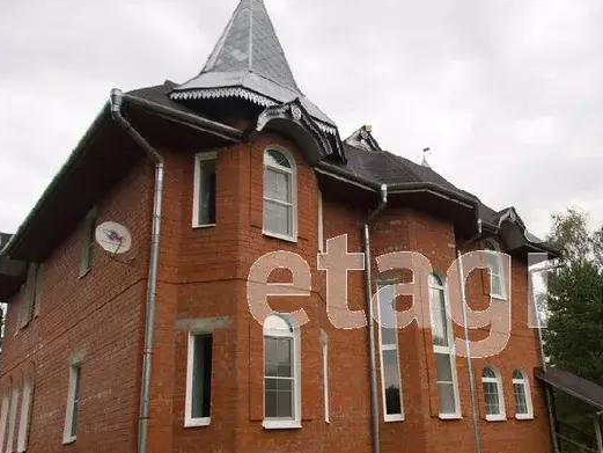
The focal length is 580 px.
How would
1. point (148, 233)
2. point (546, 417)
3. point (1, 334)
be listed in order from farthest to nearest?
1. point (1, 334)
2. point (546, 417)
3. point (148, 233)

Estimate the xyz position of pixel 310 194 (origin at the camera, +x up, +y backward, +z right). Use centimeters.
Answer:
(58, -1089, 22)

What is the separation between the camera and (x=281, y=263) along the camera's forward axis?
32.8 feet

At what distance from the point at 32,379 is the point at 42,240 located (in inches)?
129

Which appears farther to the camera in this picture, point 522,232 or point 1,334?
point 1,334

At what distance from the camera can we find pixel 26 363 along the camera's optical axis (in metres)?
15.6

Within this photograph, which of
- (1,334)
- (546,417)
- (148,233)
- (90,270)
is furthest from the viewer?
(1,334)

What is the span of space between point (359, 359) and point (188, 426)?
3497 millimetres

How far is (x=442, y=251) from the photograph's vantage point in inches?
501

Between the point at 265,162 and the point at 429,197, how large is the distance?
3811mm

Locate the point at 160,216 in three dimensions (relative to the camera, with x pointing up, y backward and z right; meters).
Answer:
(0.13, -9.62, -2.13)

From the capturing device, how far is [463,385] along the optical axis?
11996mm

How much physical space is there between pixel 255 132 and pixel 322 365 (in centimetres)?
417

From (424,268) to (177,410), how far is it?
5731 millimetres

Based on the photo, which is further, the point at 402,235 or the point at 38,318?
the point at 38,318

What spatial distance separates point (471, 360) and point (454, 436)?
2.01 meters

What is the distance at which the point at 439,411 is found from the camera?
11207mm

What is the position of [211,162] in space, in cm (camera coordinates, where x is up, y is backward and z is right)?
(107, -1054, -148)

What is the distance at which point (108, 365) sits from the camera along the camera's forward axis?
1001 centimetres

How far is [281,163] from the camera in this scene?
10773mm

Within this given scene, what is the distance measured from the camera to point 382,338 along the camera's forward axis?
11.5 metres

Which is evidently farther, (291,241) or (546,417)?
(546,417)

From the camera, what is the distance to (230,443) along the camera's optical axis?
27.6ft
